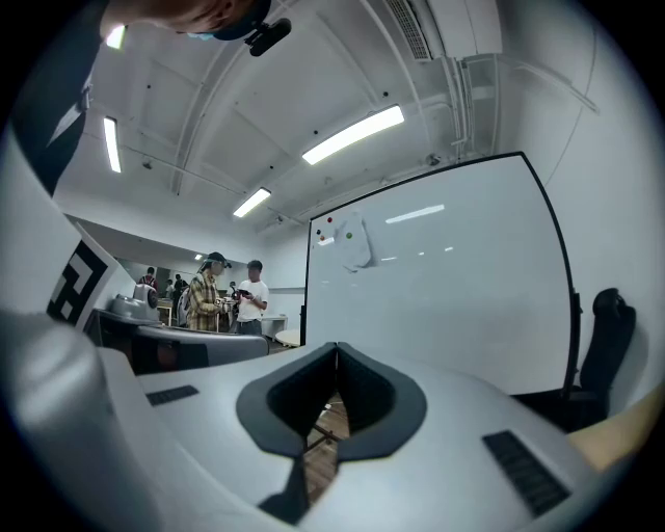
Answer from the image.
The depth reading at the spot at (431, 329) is 1.6 ft.
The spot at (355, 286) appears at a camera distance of 2.4 ft.
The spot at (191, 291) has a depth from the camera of 4.3 ft.
